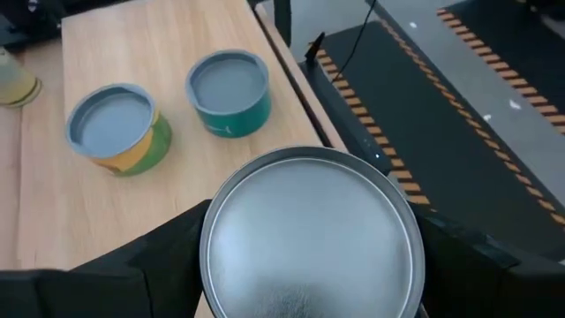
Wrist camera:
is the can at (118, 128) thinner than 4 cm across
no

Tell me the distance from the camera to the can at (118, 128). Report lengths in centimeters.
21

